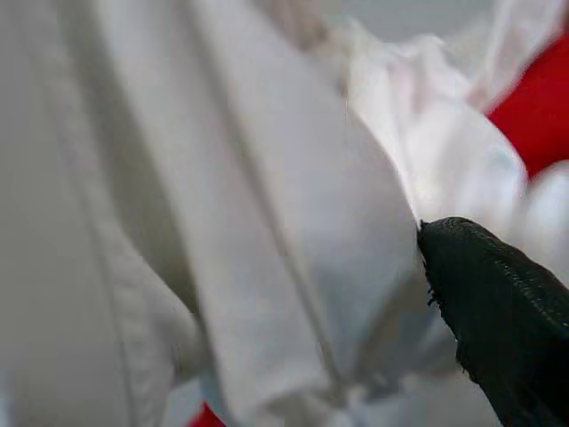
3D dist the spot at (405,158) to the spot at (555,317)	6 cm
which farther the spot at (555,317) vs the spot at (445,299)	The spot at (445,299)
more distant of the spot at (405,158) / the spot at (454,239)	The spot at (405,158)
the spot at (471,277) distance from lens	7 cm
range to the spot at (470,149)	12 cm
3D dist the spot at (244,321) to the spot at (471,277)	5 cm
